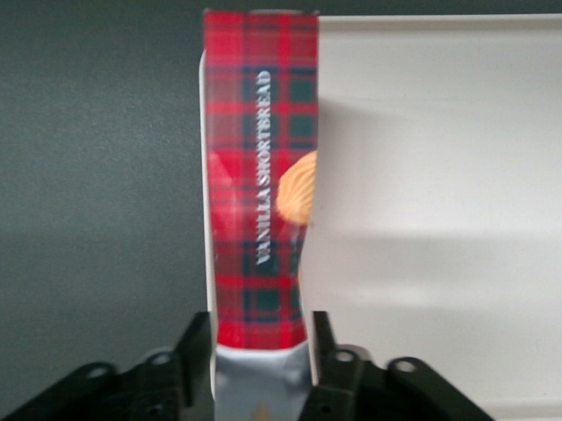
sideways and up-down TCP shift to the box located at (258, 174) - 0.004 m to the right / 0.073 m up
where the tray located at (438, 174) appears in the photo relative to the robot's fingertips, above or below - above
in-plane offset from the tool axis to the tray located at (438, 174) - 0.116 m to the right / 0.068 m up
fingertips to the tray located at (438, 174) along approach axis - 0.075 m
